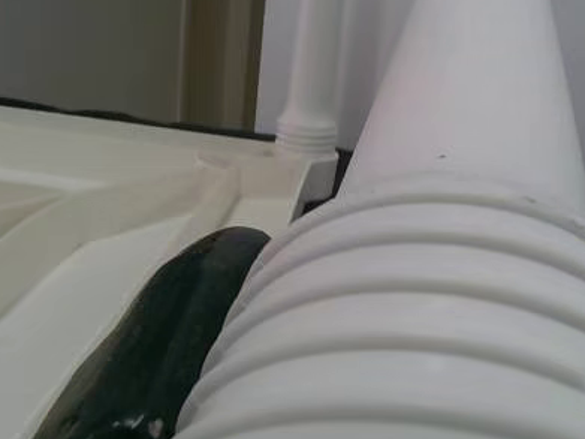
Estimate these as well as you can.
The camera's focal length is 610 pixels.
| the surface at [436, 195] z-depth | 2.4 in |
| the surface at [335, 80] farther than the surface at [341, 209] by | 15.6 in |
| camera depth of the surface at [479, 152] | 2.6 in |
